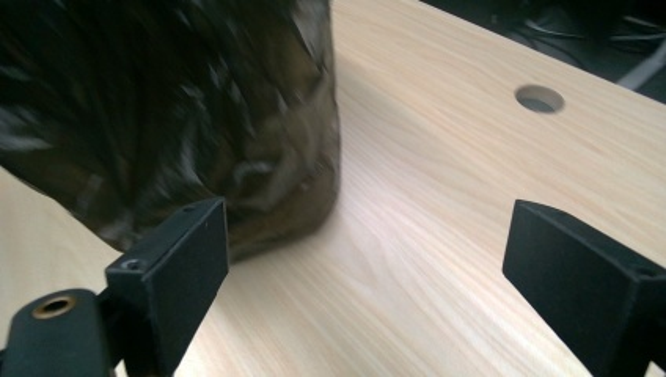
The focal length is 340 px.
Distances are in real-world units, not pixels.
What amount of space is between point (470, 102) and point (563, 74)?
12.8cm

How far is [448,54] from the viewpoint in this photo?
421 millimetres

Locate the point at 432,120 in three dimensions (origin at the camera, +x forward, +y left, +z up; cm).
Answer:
(34.8, -10.2, 7.0)

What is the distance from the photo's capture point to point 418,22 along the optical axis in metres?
0.47

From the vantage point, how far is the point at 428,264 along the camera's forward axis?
0.25 metres

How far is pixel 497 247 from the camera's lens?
0.849ft

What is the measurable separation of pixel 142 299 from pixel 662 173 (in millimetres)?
400

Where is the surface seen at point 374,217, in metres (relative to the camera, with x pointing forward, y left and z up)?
(0.278, -0.034, -0.024)

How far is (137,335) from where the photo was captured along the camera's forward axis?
0.205 ft

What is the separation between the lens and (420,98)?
370 mm

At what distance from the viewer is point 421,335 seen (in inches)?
8.75

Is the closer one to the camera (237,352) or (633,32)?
(237,352)

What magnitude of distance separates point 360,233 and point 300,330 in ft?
0.28

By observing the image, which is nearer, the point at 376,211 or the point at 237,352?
the point at 237,352

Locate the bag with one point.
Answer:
(171, 118)

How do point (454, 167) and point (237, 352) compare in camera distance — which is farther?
point (454, 167)

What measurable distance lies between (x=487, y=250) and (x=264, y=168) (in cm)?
17.9

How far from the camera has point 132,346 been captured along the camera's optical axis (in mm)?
63
